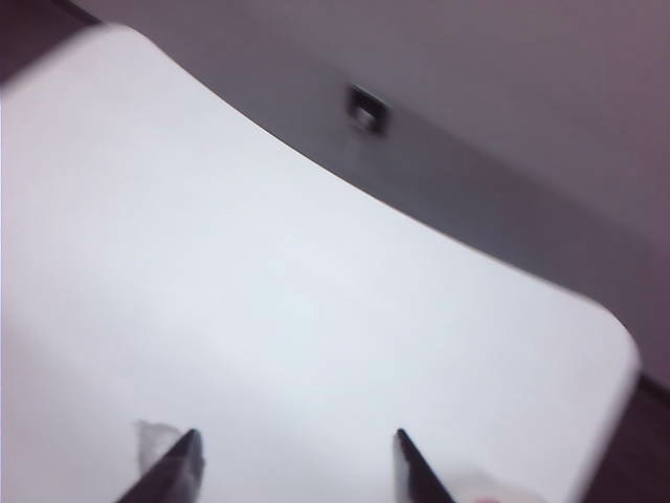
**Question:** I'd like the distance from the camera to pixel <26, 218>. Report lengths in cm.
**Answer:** 47.3 cm from the camera.

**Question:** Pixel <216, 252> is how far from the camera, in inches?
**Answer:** Its depth is about 18.4 in.

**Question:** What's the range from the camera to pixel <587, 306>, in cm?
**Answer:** 45.7 cm, roughly.

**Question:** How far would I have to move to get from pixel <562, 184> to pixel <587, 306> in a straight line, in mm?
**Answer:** Looks like 373 mm.

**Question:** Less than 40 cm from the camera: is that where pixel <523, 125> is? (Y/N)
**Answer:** N.

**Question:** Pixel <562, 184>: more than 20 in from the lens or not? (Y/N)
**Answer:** Y.

